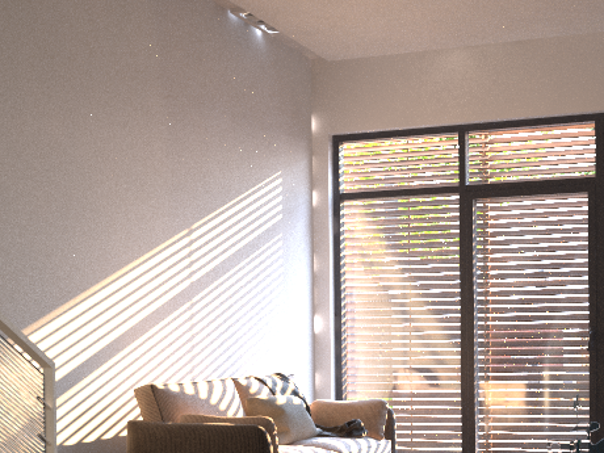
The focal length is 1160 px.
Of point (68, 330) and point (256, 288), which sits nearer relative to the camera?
point (68, 330)

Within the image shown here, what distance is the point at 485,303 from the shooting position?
9.47 m

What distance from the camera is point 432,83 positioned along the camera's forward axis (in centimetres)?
965

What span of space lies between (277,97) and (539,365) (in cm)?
298

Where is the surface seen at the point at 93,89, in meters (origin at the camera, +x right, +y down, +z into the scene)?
(-1.21, -0.78, 6.96)

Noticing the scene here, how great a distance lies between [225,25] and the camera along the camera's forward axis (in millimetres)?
8608

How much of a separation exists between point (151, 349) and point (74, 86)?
170 centimetres

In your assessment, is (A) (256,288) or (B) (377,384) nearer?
(A) (256,288)

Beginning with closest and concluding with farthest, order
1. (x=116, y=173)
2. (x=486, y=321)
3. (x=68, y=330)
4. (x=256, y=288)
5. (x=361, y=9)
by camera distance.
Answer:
1. (x=68, y=330)
2. (x=116, y=173)
3. (x=361, y=9)
4. (x=256, y=288)
5. (x=486, y=321)

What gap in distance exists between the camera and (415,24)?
8.58 metres

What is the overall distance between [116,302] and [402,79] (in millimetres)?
3742

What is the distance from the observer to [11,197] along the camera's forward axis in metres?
6.16

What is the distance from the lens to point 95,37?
23.0 feet

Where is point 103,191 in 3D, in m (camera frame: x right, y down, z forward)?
(-1.17, -0.20, 6.97)

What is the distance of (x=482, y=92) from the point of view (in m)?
9.47

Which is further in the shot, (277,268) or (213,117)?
(277,268)

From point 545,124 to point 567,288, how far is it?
131 centimetres

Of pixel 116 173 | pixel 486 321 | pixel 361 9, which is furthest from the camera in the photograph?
pixel 486 321

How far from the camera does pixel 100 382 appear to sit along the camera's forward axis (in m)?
6.79

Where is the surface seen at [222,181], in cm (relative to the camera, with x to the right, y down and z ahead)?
(-56, -31, 841)

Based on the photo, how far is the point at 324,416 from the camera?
27.2 ft

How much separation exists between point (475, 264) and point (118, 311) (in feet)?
11.7

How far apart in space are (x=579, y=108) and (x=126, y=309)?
13.4ft
